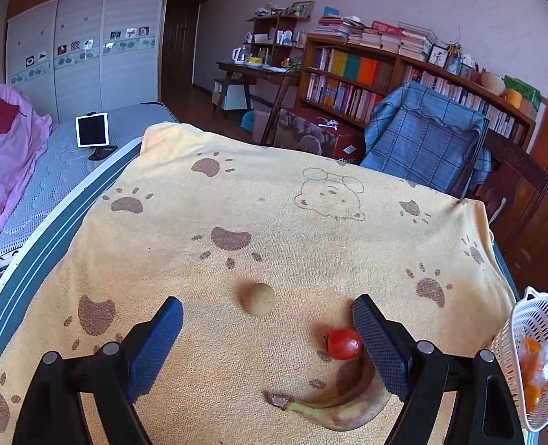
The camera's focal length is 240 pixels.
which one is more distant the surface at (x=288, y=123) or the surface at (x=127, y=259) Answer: the surface at (x=288, y=123)
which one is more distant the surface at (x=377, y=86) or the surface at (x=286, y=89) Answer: the surface at (x=286, y=89)
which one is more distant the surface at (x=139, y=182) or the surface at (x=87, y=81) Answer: the surface at (x=87, y=81)
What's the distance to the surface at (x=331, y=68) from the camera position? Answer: about 1.52 m
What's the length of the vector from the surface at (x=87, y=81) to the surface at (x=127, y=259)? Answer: about 3.56 m
